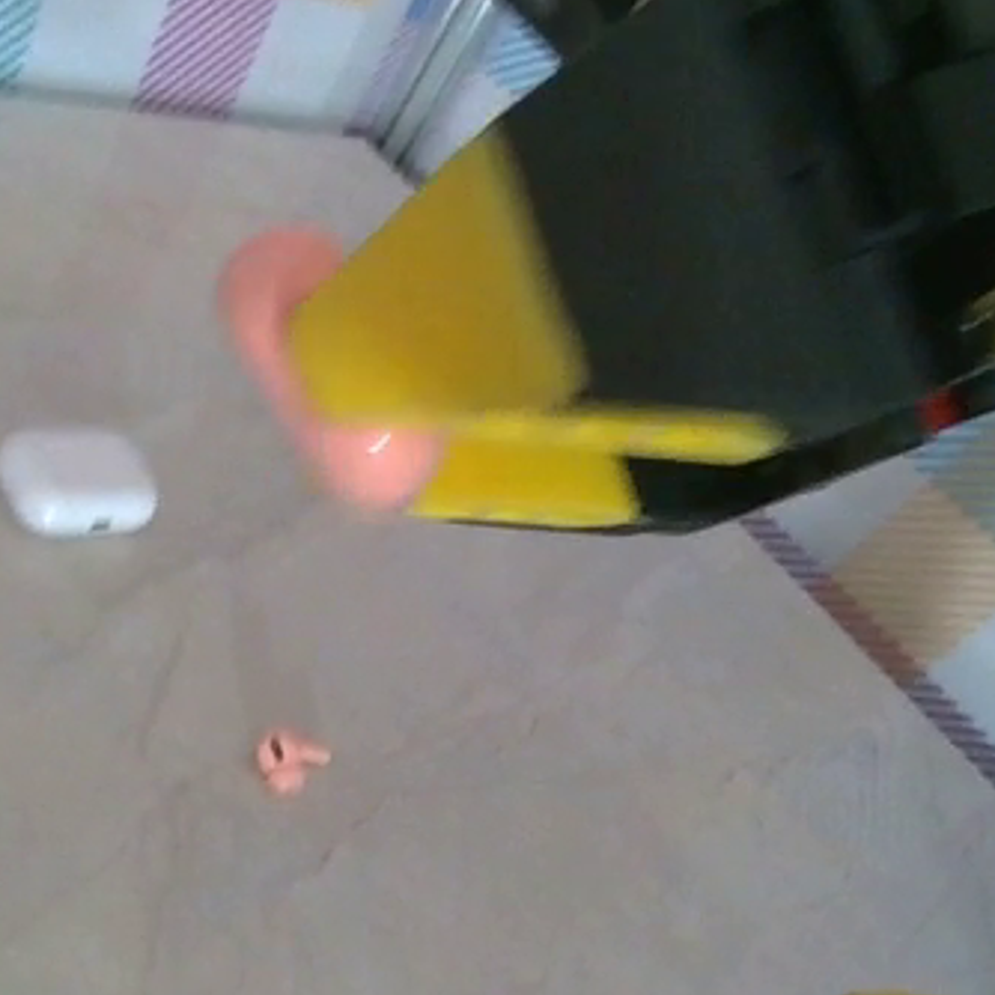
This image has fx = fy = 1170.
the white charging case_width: 6 cm
